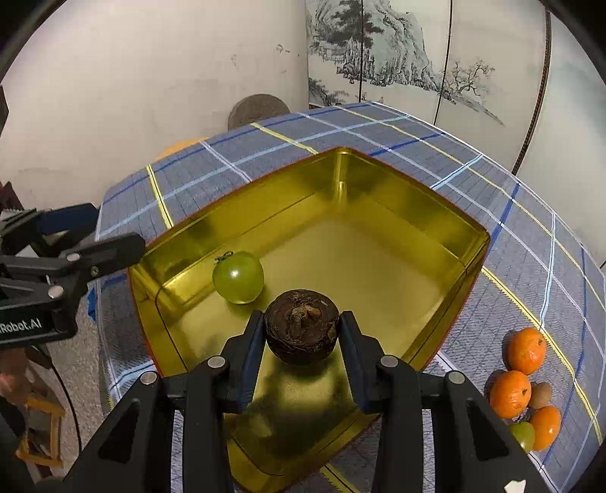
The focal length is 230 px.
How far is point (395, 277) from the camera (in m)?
0.180
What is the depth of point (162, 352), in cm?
11.5
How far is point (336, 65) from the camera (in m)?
1.058
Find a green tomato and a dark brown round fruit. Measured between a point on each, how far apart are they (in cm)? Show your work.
Green tomato: at (238, 280), depth ≈ 14.9 cm
Dark brown round fruit: at (302, 319), depth ≈ 10.6 cm
Gap in the image plane ≈ 4.4 cm
Depth gap = 14.9 - 10.6 = 4.3 cm
Straight-line distance = sqrt(gap in the image plane^2 + depth gap^2) = sqrt(4.4^2 + 4.3^2) = 6.2 cm
